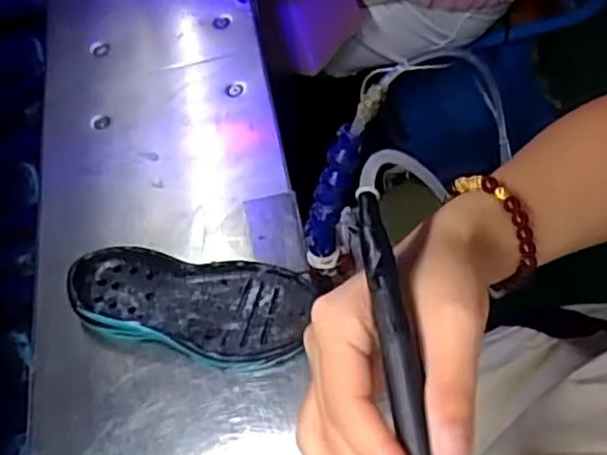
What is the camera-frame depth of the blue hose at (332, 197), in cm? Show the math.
Edges: (349, 123), (315, 268)
True span across the line of sight ≈ 11.9 cm
Span in pixels = sqrt((349 - 315)^2 + (268 - 123)^2) = 149 px
Focal length ≈ 680 px
Depth = focal length * true span / span in pixels = 680 * 11.9 / 149 = 54.3 cm
